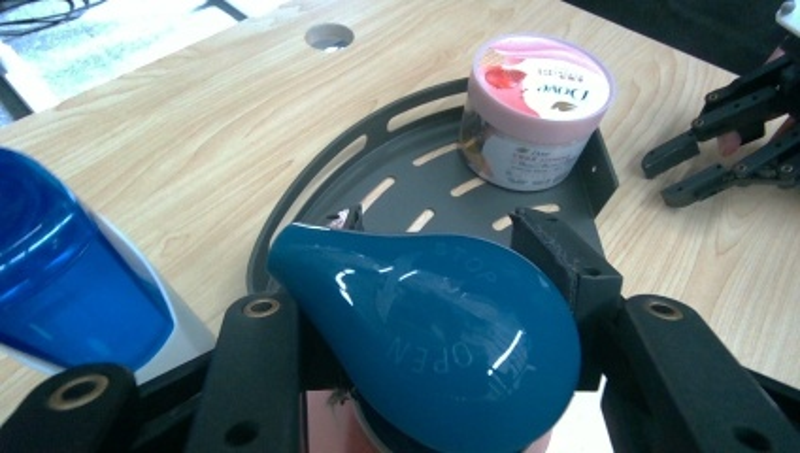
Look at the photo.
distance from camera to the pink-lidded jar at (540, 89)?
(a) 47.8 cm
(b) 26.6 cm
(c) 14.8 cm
b
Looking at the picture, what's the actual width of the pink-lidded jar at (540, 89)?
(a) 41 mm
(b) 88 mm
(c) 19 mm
b
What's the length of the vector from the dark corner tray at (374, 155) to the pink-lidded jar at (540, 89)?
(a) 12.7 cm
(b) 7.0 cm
a
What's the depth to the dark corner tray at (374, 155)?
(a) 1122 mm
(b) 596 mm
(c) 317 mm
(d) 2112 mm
c
